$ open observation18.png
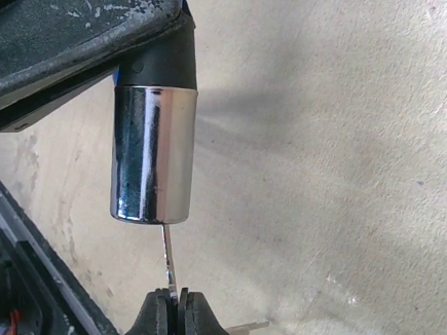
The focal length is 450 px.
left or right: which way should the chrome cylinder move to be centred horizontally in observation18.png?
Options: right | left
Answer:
right
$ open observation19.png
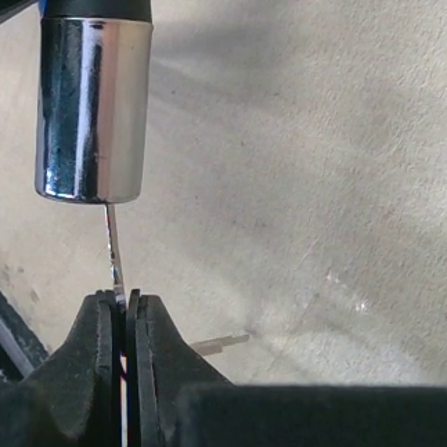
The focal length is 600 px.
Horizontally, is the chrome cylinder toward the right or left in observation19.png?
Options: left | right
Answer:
left
